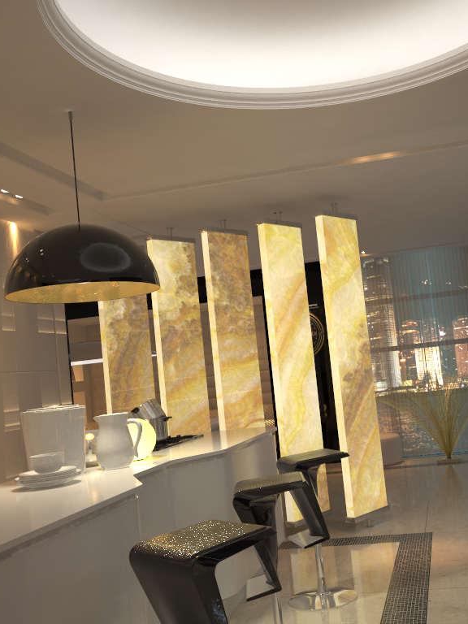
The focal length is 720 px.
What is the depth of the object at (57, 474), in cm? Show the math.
Edges: (19, 475), (80, 470)
Real size: about 25.7 cm
Size in pixels = sqrt((80 - 19)^2 + (475 - 470)^2) = 61 px
Distance from the camera = focal length * real size / size in pixels = 720 * 25.7 / 61 = 303.3 cm
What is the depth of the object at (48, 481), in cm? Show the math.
Edges: (14, 479), (74, 479)
Real size: about 25.0 cm
Size in pixels = 74 - 14 = 60 px
Distance from the camera = focal length * real size / size in pixels = 720 * 25.0 / 60 = 300.0 cm
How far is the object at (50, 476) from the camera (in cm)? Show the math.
Edges: (14, 480), (84, 470)
Real size: about 29.7 cm
Size in pixels = sqrt((84 - 14)^2 + (480 - 470)^2) = 71 px
Distance from the camera = focal length * real size / size in pixels = 720 * 29.7 / 71 = 301.2 cm
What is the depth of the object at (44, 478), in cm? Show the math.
Edges: (15, 481), (81, 472)
Real size: about 28.1 cm
Size in pixels = sqrt((81 - 15)^2 + (481 - 472)^2) = 67 px
Distance from the camera = focal length * real size / size in pixels = 720 * 28.1 / 67 = 302.0 cm
